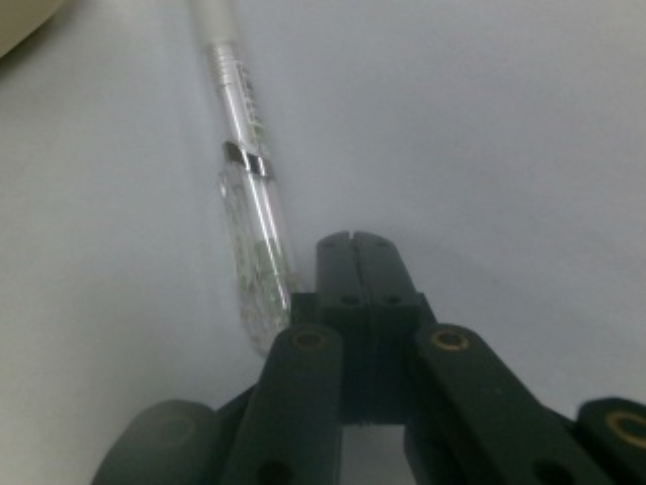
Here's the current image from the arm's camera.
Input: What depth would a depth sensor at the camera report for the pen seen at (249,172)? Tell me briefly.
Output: Depth: 119 millimeters.
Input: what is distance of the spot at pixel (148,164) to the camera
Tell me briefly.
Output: 118 millimeters or so.
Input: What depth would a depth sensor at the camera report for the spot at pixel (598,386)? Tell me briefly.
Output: I'd say 107 millimeters.
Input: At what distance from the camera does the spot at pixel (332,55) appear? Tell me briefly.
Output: Somewhere near 130 millimeters.
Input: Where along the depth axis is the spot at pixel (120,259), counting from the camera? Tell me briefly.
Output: Looks like 111 millimeters.
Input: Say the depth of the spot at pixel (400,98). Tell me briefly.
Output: Maybe 127 millimeters.
